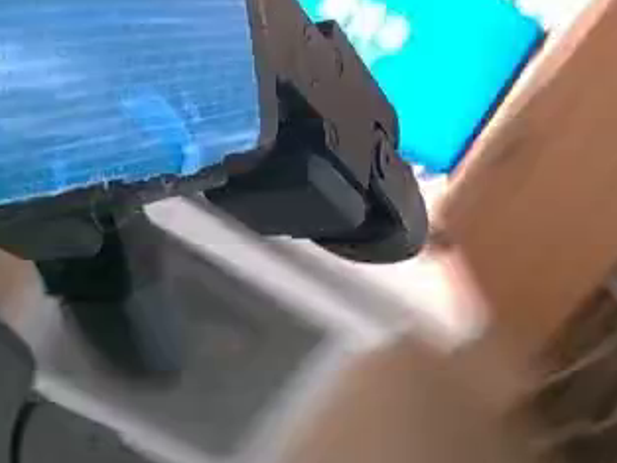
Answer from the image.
need distance the spot at pixel (511, 247) to the spot at pixel (598, 60)
[A] 377 centimetres
[B] 139 centimetres
[C] 229 centimetres
[D] 84 centimetres
-> [D] 84 centimetres
Distance of the spot at pixel (174, 450) from camera < 70 centimetres?
[A] No
[B] Yes
-> [A] No
Which has the lower depth value, the spot at pixel (474, 259) or the spot at pixel (296, 306)?
[A] the spot at pixel (474, 259)
[B] the spot at pixel (296, 306)
-> [B] the spot at pixel (296, 306)
